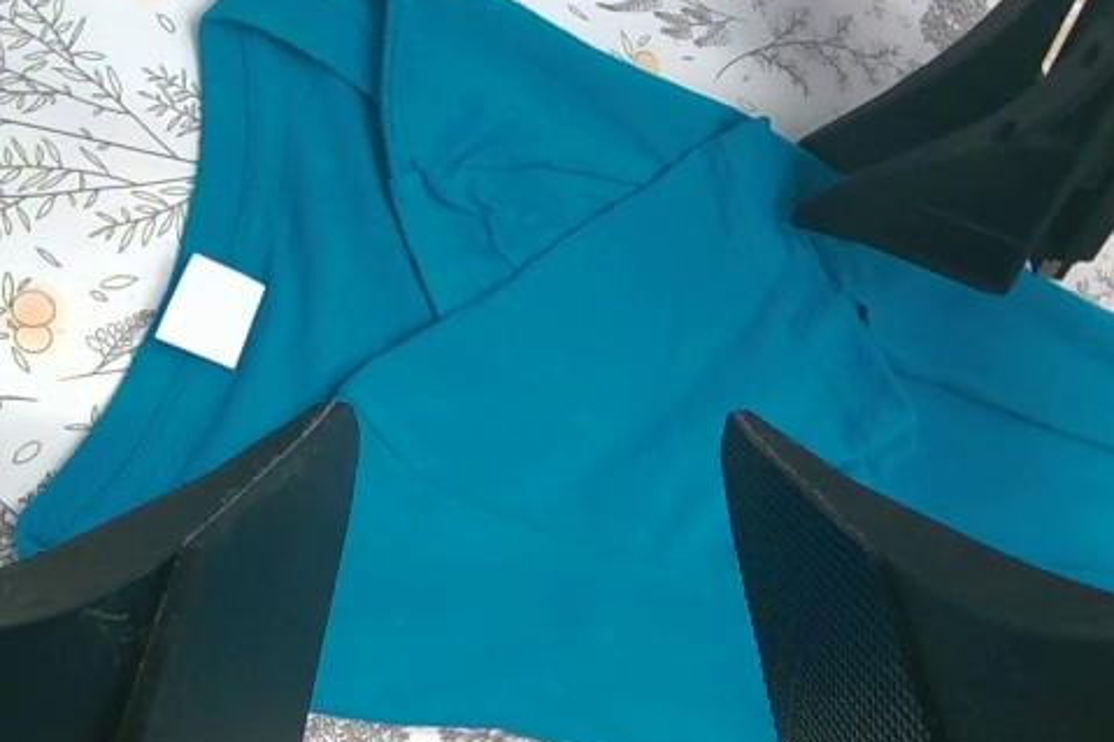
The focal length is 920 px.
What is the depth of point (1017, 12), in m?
0.31
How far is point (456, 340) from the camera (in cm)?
29.0
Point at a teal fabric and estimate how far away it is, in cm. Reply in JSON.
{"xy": [524, 250], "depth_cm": 30.6}
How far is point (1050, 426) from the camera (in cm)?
45.4
